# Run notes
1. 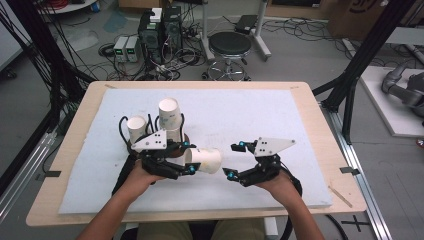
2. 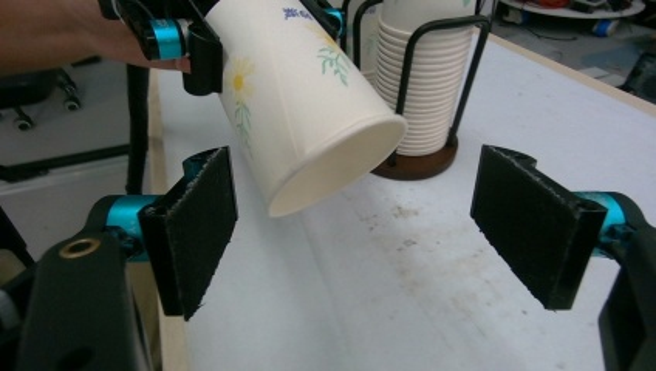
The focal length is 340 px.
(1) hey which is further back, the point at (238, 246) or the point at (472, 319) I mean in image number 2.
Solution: point at (238, 246)
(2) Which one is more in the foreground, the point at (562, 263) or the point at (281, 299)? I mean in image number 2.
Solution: point at (562, 263)
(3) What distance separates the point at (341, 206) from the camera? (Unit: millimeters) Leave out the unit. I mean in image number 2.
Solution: 279
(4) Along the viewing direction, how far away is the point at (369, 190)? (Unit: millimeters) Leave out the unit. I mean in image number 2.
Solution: 292
